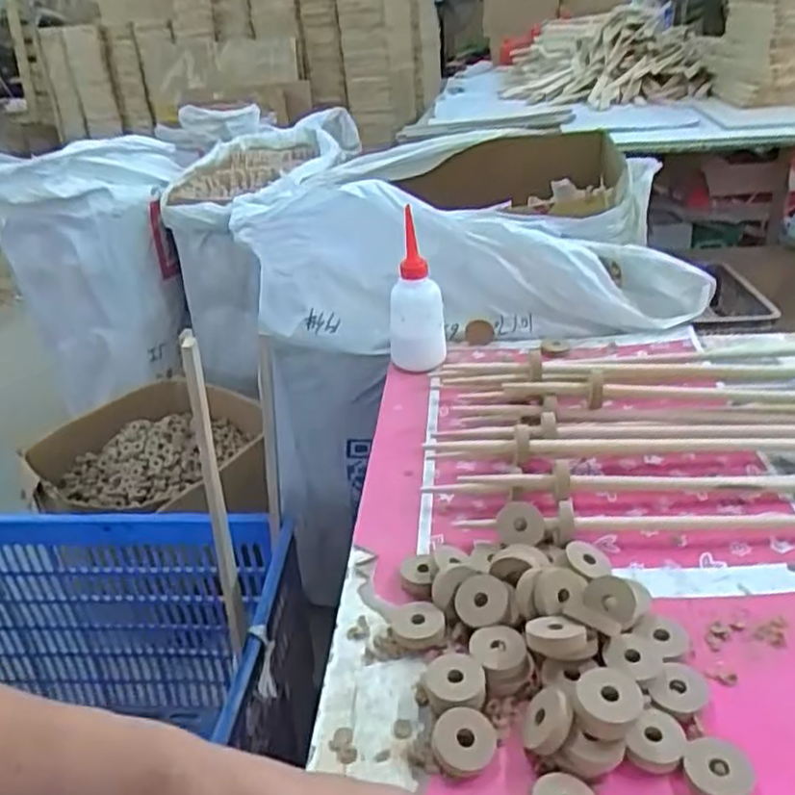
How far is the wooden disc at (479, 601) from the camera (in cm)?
48.0
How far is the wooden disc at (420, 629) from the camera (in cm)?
48.6
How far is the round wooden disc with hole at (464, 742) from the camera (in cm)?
40.8
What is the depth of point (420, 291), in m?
0.761
